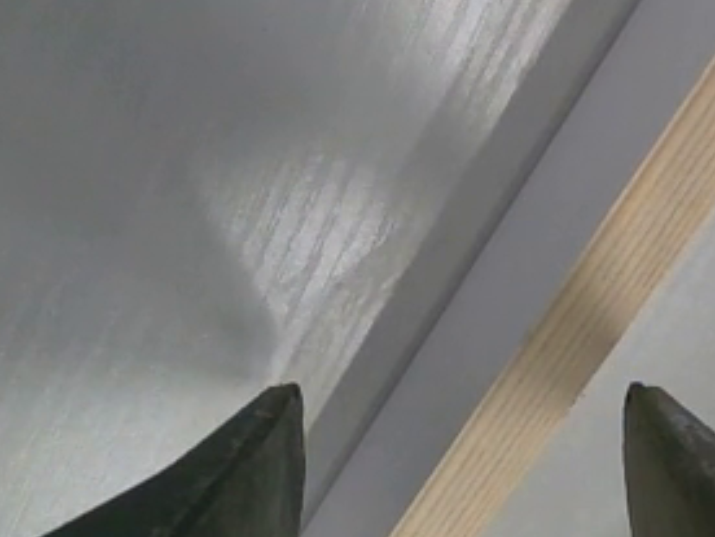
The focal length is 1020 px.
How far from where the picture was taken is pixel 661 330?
171mm

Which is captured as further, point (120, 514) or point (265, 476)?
point (265, 476)

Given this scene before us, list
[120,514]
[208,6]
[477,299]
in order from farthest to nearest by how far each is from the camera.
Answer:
[477,299] → [208,6] → [120,514]

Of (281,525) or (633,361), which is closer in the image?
(281,525)

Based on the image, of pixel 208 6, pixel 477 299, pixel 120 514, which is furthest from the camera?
pixel 477 299

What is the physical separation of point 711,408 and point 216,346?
0.095 m

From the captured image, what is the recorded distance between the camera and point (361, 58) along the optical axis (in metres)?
0.131

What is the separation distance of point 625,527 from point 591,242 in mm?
86

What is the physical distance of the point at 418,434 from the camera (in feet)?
0.506

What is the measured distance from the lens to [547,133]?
0.474 ft

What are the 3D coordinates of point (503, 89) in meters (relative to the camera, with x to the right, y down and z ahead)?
(0.020, -0.024, 0.138)

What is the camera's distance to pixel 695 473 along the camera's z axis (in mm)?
104

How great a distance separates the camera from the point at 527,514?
0.189 meters

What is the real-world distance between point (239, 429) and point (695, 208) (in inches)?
2.75

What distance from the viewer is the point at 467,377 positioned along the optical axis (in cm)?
14.9

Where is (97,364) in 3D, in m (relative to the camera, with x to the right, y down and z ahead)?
(-0.036, 0.014, 0.148)

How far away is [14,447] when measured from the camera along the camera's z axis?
0.152 metres

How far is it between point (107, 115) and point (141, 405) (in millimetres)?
47

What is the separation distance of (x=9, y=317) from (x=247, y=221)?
3.4cm

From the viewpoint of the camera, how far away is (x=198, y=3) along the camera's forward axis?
123 mm

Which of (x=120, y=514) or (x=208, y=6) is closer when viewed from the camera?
(x=120, y=514)

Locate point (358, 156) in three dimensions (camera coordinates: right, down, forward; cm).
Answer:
(0.0, -1.5, 13.9)

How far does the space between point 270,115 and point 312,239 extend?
0.021 metres
